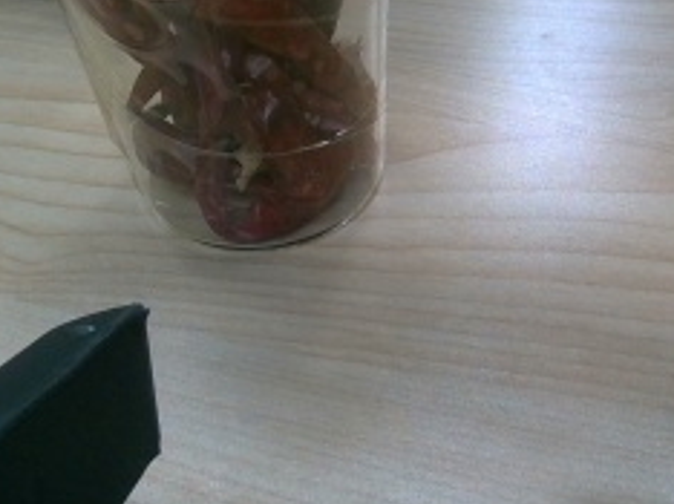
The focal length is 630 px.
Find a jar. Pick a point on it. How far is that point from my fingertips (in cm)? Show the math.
Where the fingertips would meet: pixel (448, 321), depth ≈ 11.2 cm
Jar: pixel (228, 30), depth ≈ 11.0 cm
Forward = object depth - fingertip depth = 11.0 - 11.2 = -0.2 cm
Right of the fingertips ≈ -3.9 cm
Down from the fingertips ≈ -5.1 cm
Distance = √(forward² + right² + down²) = √((-0.2)² + (-3.9)² + (-5.1)²) = 6.4 cm
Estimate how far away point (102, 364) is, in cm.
7.1
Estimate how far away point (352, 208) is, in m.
0.15
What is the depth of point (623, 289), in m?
0.14
